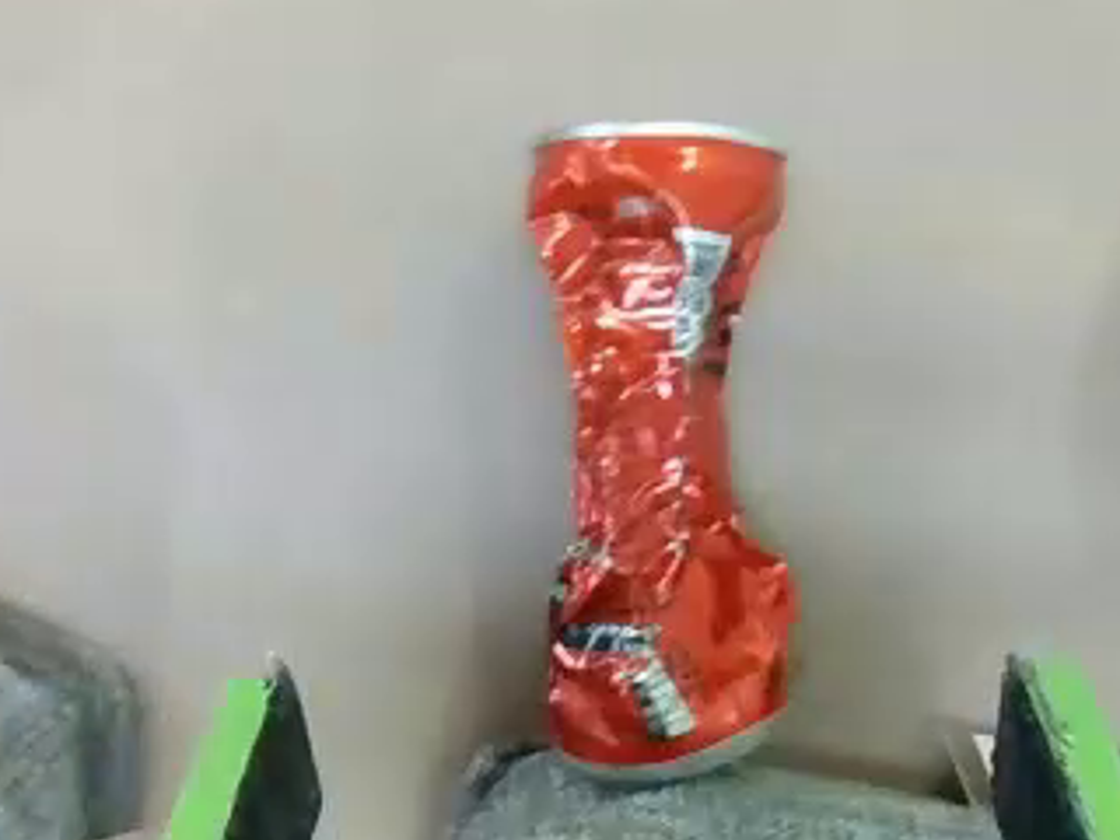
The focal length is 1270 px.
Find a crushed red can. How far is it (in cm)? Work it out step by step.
Position in the image: (656, 218)
Edges: (654, 125), (674, 776)
Span in the image = sqrt((674 - 654)^2 + (776 - 125)^2) = 651 px
Actual span ≈ 12.2 cm
Depth = focal length * actual span / span in the image = 1270 * 12.2 / 651 = 23.8 cm
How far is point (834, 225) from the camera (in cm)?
28.4
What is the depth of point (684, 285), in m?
0.227
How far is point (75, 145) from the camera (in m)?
0.273
